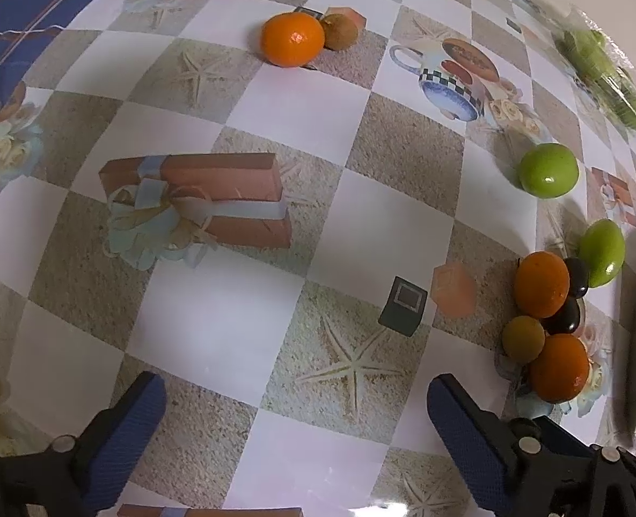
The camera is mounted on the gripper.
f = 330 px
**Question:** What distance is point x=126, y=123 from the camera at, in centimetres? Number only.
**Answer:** 15.1

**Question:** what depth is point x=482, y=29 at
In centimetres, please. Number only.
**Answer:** 22.9

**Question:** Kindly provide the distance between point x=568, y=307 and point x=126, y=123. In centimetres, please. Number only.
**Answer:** 27.9

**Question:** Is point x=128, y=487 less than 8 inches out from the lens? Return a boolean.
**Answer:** true

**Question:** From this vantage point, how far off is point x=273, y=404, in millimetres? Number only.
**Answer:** 136

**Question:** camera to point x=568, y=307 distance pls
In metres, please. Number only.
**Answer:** 0.157

